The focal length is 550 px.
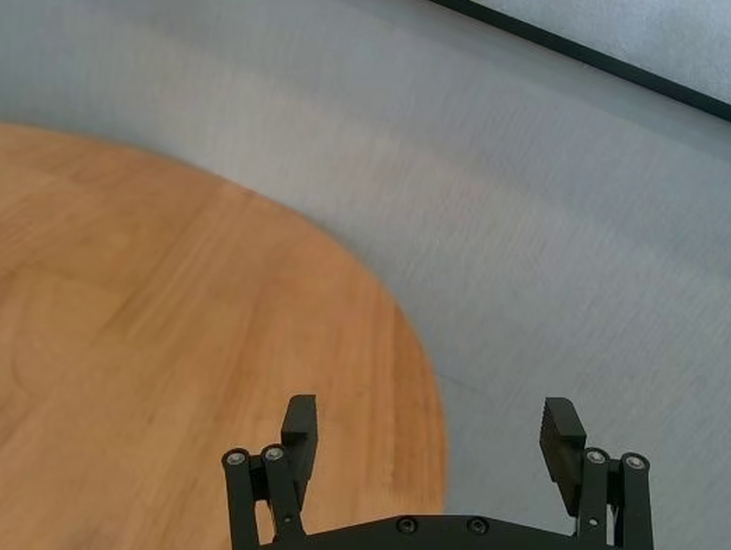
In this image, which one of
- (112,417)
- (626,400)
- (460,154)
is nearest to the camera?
(112,417)

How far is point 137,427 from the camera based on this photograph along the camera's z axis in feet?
1.00

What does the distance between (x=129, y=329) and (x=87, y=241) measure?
0.359 feet

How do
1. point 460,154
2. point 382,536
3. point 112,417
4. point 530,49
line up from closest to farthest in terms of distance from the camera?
1. point 382,536
2. point 112,417
3. point 530,49
4. point 460,154

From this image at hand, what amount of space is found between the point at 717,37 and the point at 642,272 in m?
0.21

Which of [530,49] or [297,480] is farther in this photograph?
[530,49]

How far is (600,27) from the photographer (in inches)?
16.58

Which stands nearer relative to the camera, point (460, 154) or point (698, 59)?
point (698, 59)

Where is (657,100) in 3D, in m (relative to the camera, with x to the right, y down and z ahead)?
(0.245, -0.146, 0.444)

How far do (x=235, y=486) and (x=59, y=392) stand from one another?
0.22 metres

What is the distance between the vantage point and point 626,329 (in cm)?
53.6

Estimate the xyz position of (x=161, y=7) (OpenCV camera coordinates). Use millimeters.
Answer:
(-202, -265, 550)

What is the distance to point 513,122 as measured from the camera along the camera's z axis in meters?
0.49

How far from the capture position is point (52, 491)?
262mm

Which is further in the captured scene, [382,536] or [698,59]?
[698,59]

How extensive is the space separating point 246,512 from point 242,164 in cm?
50.9

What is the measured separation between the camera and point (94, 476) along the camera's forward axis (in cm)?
27.5

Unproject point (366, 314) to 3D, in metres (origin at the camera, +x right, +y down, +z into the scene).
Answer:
(0.002, 0.033, 0.467)

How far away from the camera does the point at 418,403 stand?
0.39m

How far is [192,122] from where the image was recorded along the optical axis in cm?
59.1

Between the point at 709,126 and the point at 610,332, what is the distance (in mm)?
212

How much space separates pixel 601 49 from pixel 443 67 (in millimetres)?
134

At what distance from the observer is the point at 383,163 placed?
545mm
